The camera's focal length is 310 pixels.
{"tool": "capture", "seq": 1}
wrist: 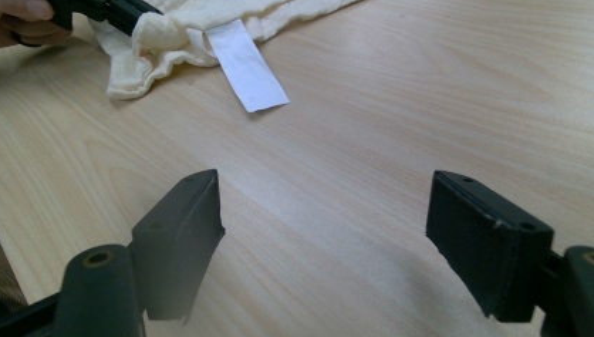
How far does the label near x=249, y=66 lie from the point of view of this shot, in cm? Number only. 21.7
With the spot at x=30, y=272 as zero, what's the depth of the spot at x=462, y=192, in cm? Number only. -7.8
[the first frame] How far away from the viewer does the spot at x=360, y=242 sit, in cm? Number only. 13.3
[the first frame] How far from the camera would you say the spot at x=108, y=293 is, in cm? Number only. 5.3
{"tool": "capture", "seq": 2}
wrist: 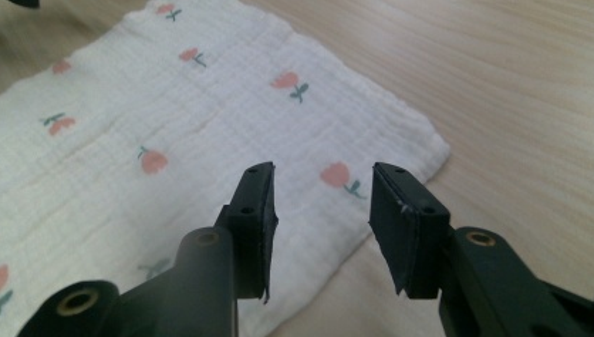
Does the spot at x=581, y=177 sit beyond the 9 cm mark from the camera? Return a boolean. True
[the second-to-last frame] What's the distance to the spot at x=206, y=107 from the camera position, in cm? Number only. 20.4
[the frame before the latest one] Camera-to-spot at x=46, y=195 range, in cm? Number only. 19.0
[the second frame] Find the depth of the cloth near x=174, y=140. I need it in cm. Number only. 18.8
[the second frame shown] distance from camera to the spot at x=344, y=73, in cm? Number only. 19.7
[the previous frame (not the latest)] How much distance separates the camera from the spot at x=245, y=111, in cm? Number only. 19.5
